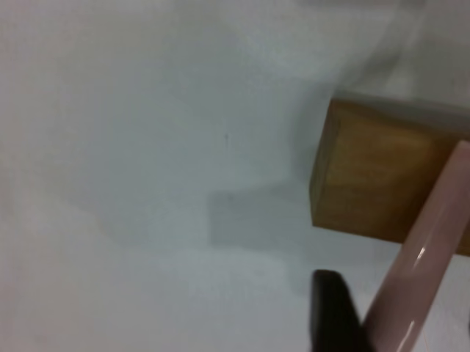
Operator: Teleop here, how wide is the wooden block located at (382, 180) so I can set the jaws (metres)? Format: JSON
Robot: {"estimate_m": 0.03}
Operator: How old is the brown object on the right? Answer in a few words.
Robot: Can't tell from the photo.
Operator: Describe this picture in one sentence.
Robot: A blurry pinkish rod-like object and a dark shape at the bottom are in front of a brown wooden block on a pale grey surface.
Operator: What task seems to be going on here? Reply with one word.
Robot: Grasping
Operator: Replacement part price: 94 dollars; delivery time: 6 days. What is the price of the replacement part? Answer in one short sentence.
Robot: The replacement part costs 94 dollars.
